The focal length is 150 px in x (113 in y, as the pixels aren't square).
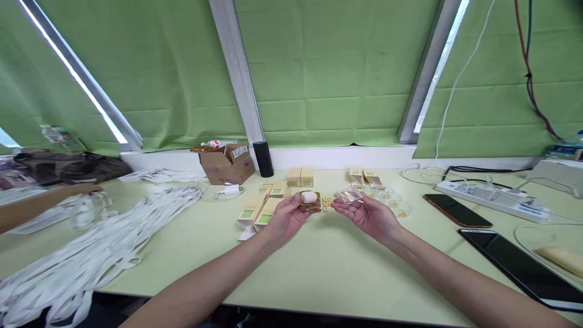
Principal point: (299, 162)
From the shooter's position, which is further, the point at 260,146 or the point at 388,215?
the point at 260,146

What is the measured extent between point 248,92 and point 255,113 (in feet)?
0.369

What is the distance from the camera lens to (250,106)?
687 mm

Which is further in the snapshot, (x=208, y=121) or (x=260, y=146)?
(x=208, y=121)

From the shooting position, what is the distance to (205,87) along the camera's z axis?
654 millimetres

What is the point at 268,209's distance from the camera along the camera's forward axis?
1.349 feet

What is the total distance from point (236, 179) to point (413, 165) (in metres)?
0.850

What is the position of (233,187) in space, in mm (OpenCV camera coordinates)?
(-264, 135, 586)

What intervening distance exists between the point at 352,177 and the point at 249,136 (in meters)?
0.572

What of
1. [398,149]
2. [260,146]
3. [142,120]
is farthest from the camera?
[142,120]

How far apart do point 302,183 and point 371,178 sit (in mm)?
288

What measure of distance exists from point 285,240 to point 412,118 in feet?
2.680

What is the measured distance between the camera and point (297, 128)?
76.1cm

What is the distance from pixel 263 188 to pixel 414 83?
0.824 m

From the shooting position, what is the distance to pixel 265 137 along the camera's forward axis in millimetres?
793

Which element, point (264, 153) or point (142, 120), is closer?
point (264, 153)

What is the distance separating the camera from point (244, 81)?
0.625m

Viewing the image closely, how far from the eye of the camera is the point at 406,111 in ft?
2.177

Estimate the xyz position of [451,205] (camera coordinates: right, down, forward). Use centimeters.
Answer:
(89.5, 33.9, 86.1)

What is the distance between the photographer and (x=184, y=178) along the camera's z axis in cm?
73.1

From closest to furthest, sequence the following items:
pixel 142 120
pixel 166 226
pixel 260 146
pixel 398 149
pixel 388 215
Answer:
pixel 388 215 → pixel 166 226 → pixel 260 146 → pixel 398 149 → pixel 142 120

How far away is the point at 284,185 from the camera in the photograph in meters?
0.545

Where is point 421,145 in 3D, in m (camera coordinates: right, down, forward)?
(0.553, -0.103, 0.663)
